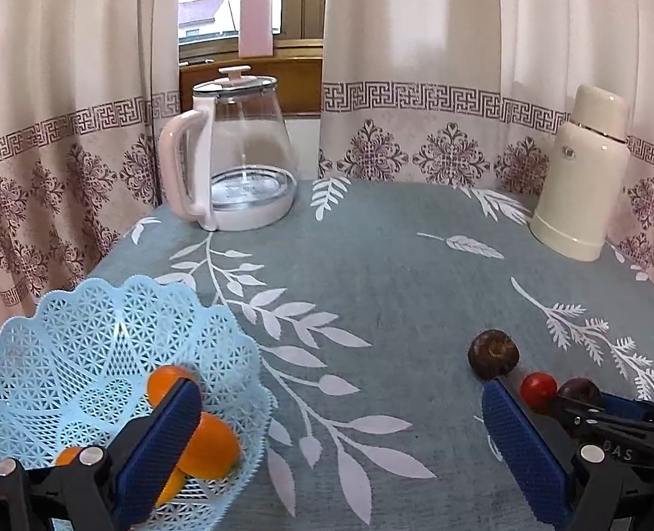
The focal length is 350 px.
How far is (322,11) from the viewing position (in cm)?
62.1

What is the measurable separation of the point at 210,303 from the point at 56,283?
0.651m

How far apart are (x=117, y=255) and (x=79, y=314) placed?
0.543 ft

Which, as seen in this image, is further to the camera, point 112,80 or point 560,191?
point 112,80

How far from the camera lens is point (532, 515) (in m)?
0.150

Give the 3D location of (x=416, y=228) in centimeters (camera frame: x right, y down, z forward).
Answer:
(11.8, -4.9, 45.3)

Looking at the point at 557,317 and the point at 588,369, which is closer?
the point at 588,369

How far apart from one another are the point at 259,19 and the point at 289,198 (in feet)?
1.235

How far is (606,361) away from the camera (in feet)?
0.823

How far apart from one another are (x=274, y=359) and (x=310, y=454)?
3.49 inches

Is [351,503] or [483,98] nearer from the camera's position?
[351,503]

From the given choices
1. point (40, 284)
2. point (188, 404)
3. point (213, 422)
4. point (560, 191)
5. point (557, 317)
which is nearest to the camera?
point (188, 404)

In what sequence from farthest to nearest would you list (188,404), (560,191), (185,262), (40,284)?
(40,284) → (560,191) → (185,262) → (188,404)

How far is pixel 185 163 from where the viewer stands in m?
0.381

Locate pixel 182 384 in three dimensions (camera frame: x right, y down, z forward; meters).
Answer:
(-0.046, 0.037, 0.100)

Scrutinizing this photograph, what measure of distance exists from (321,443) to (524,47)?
0.729m

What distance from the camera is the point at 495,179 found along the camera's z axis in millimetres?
616

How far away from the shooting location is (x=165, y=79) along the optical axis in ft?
1.760

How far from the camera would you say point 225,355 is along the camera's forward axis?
0.756 feet

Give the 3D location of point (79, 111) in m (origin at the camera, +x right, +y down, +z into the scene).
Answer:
(-0.477, -0.302, 0.502)

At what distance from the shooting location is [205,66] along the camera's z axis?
0.555m

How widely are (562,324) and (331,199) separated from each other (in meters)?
0.364

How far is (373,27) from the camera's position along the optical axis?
48.9 centimetres
